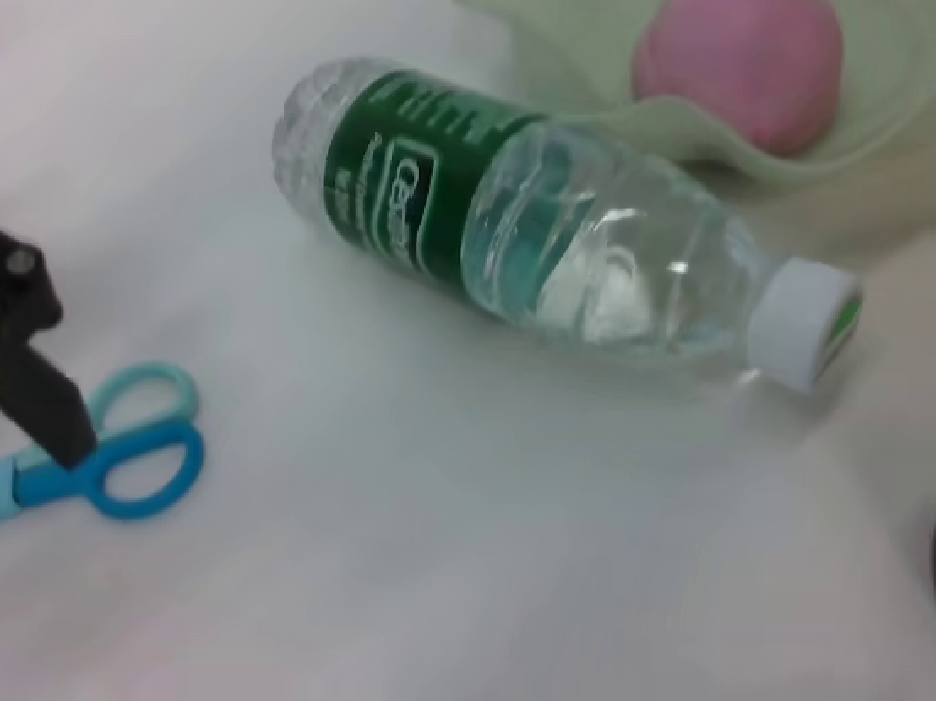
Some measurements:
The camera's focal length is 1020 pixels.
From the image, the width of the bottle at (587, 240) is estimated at 0.055 m.
